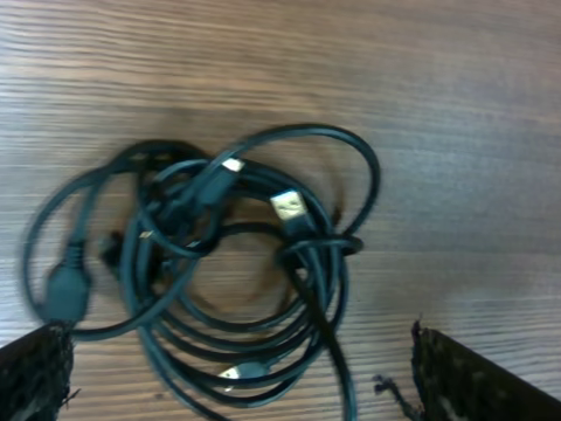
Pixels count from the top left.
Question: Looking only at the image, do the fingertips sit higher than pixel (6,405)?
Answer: yes

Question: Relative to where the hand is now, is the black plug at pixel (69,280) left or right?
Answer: left

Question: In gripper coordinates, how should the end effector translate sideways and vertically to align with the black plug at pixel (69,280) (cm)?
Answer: left 9 centimetres, down 4 centimetres

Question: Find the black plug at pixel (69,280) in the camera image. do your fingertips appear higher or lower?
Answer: lower

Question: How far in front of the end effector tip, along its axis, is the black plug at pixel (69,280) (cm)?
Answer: 8 centimetres

